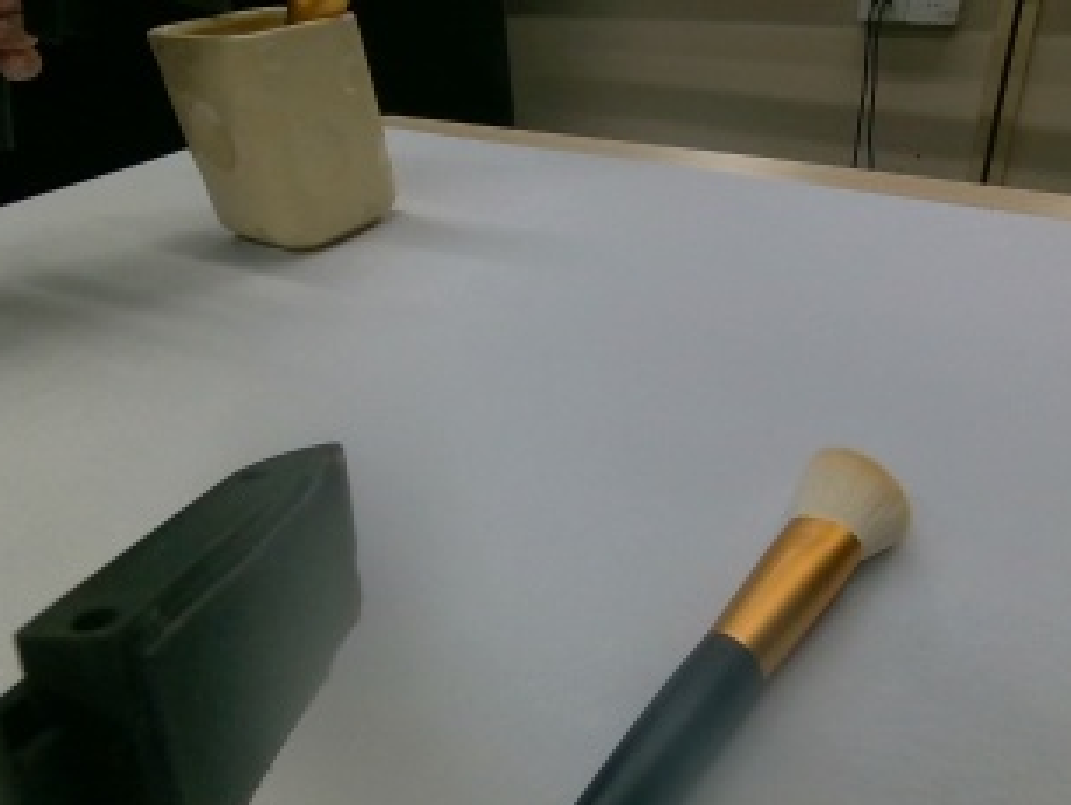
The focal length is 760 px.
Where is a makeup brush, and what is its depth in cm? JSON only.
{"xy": [848, 516], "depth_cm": 20.1}
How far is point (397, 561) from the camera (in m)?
0.221
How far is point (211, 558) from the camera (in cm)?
6.4
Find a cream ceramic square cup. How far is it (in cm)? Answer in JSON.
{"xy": [264, 78], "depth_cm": 36.1}
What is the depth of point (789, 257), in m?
0.374
